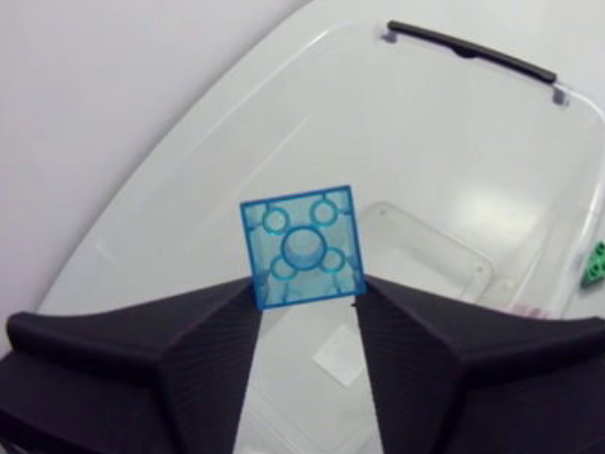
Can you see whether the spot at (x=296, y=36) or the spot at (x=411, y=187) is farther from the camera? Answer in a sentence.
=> When the spot at (x=296, y=36) and the spot at (x=411, y=187) are compared by camera distance, the farther is the spot at (x=296, y=36).
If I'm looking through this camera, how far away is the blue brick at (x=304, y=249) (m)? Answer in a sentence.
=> Along the camera's viewing axis, the blue brick at (x=304, y=249) is 0.100 meters out.
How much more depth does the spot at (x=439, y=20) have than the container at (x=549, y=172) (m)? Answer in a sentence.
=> Behind the container at (x=549, y=172), at a greater camera distance, sits the spot at (x=439, y=20), by 0.163 meters.
